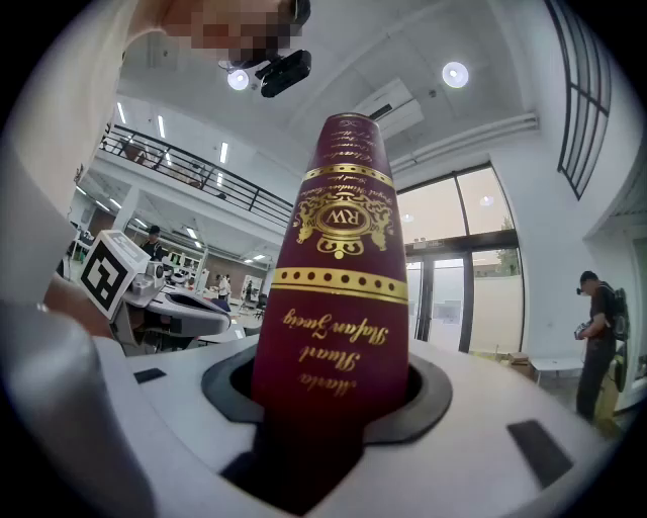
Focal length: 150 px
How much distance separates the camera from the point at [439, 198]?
Approximately 301.7 cm.
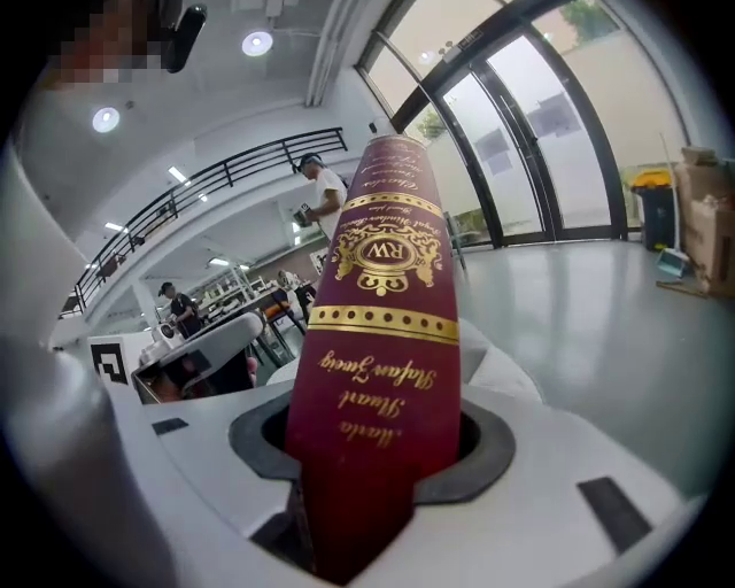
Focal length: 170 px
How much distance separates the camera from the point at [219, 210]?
Approximately 249.8 cm.
